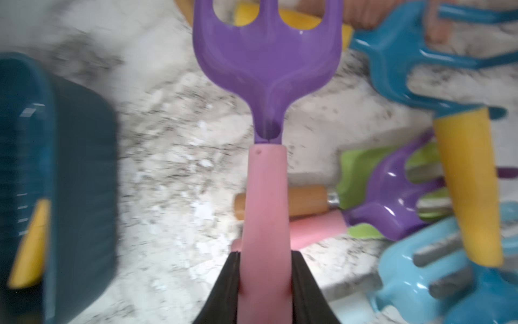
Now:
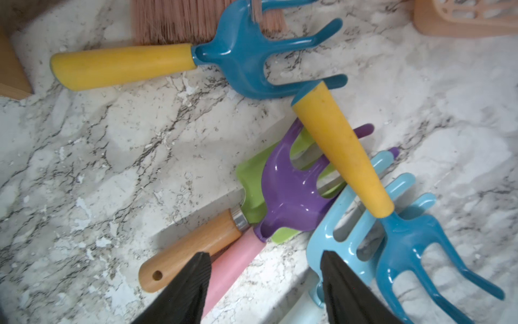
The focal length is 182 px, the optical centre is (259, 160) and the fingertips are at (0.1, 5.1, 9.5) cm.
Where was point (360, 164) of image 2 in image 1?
[488, 202]
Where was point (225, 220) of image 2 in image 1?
[318, 192]
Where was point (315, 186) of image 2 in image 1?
[414, 203]
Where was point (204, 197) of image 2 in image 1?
[300, 165]
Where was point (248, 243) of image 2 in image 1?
[333, 221]
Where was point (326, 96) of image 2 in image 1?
[485, 123]
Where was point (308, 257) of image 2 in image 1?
[380, 265]
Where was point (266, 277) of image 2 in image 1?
[325, 259]
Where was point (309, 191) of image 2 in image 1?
[406, 206]
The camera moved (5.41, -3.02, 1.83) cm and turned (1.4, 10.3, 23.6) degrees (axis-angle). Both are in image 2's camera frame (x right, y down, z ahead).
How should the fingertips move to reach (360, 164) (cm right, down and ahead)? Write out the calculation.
Same point in image 1: (488, 202)
Lens distortion: small
Corrected for the turn = (488, 202) rotated by (-1.4, -10.3, -23.6) degrees = (418, 126)
Parallax in x = 418 - 360 = 58 px
Pixels from centre = 418 - 259 = 159 px
Depth = (focal length * move right - pixels from centre * move ahead) / parallax = (182 * 5.41 - 159 * 1.83) / 58 = (984.62 - 290.97) / 58 = 693.65 / 58 = 12.0 cm
Right of the camera = (x - centre x) * depth / focal length = (360 - 259) * 12.0 / 182 = 6.7 cm
Down from the camera = (y - centre y) * depth / focal length = (164 - 160) * 12.0 / 182 = 0.3 cm
Offset = (right, down, depth) - fingertips = (6.7, 0.3, 12.0) - (0.1, 5.1, 9.5) = (6.6, -4.8, 2.5) cm
Is that point where the fingertips would close? no
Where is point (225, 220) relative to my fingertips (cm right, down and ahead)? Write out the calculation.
Same point in image 1: (318, 192)
Lens distortion: small
Corrected for the turn = (318, 192) rotated by (-1.4, -10.3, -23.6) degrees = (293, 176)
Parallax in x = 293 - 225 = 68 px
Pixels from centre = 293 - 259 = 34 px
Depth = (focal length * move right - pixels from centre * move ahead) / parallax = (182 * 5.41 - 34 * 1.83) / 68 = (984.62 - 62.22) / 68 = 922.4 / 68 = 13.6 cm
Right of the camera ~ -2.6 cm
Down from the camera ~ 4.2 cm
Offset = (right, down, depth) - fingertips = (-2.6, 4.2, 13.6) - (0.1, 5.1, 9.5) = (-2.7, -0.9, 4.1) cm
Is that point where the fingertips would close? no
